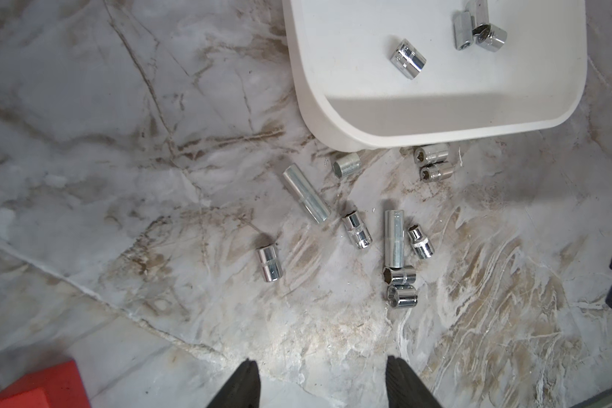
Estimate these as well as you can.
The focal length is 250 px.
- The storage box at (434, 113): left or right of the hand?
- right
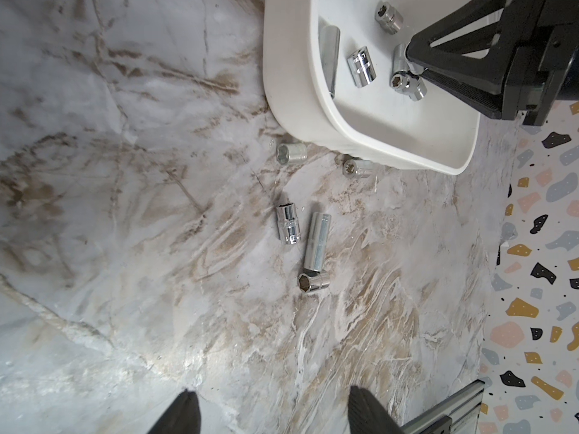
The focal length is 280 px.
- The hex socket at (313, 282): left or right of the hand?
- right
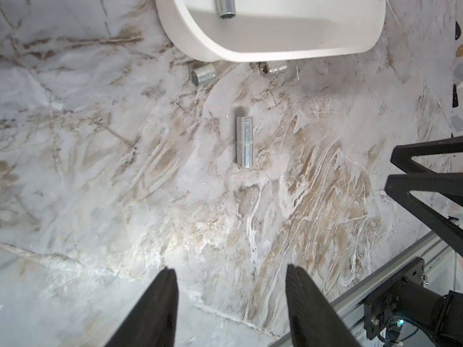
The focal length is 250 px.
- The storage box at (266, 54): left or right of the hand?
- right
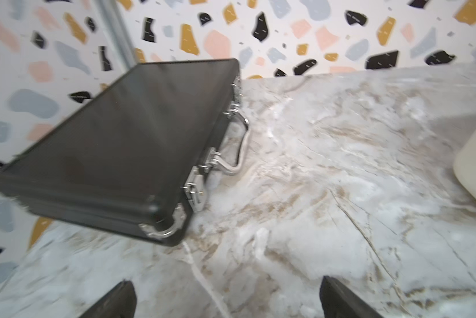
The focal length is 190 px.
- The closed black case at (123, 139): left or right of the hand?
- left
